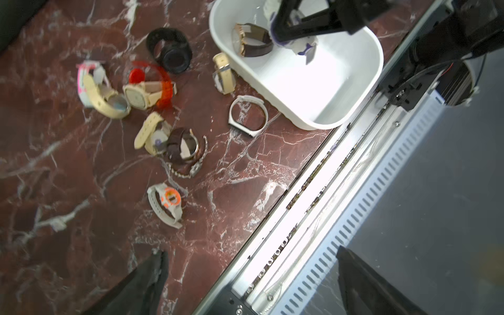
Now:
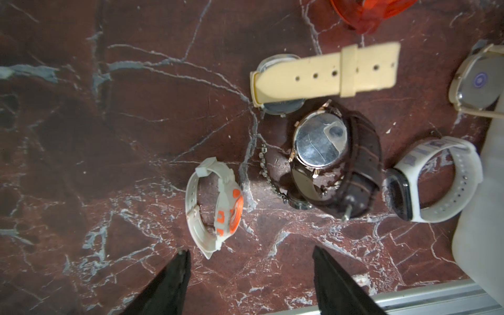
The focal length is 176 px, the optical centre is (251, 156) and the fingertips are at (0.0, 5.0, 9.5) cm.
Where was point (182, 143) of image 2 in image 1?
[141, 189]
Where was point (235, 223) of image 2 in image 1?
[177, 201]
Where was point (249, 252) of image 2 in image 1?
[203, 215]
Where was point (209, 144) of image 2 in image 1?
[151, 182]
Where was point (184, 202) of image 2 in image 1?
[155, 213]
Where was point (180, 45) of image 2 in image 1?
[120, 156]
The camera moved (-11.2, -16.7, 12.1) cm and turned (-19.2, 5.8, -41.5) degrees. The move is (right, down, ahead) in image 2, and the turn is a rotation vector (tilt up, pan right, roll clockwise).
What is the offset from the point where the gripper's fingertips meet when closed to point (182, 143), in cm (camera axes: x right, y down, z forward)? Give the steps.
Match in image 1: (141, 189)
Lens distortion: small
Corrected for the turn = (141, 189) rotated by (19.2, -5.8, 41.5) degrees = (135, 34)
Disparity in y = 34 - 143 = -109 px
Pixels from centre = 34 - 156 = -122 px
Depth = (focal length * move down - pixels from centre * move ahead) / disparity = (176 * (-16.7) - (-122) * 12.1) / (-109) = (-2939.2 - (-1476.2)) / (-109) = -1463 / (-109) = 13.4 cm
Right of the camera = (x - centre x) * depth / focal length = (182 - 251) * 13.4 / 176 = -5.3 cm
Down from the camera = (y - centre y) * depth / focal length = (143 - 156) * 13.4 / 176 = -1.0 cm
Offset = (right, down, depth) - fingertips = (-5.3, -1.0, 13.4) - (0.0, 5.0, 9.5) = (-5.3, -6.0, 3.9) cm
Would closing now pinch that exact spot? no
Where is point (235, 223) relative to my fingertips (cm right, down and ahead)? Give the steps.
Match in image 1: (177, 201)
Lens distortion: small
Corrected for the turn = (177, 201) rotated by (19.2, -5.8, 41.5) degrees = (163, 76)
Disparity in y = 76 - 223 = -147 px
Pixels from centre = 76 - 156 = -80 px
Depth = (focal length * move down - pixels from centre * move ahead) / disparity = (176 * (-16.7) - (-80) * 12.1) / (-147) = (-2939.2 - (-968)) / (-147) = -1971.2 / (-147) = 13.4 cm
Right of the camera ≈ -1.2 cm
Down from the camera ≈ 4.7 cm
Offset = (right, down, depth) - fingertips = (-1.2, 4.7, 13.4) - (0.0, 5.0, 9.5) = (-1.2, -0.3, 3.9) cm
Would closing now pinch that exact spot? no
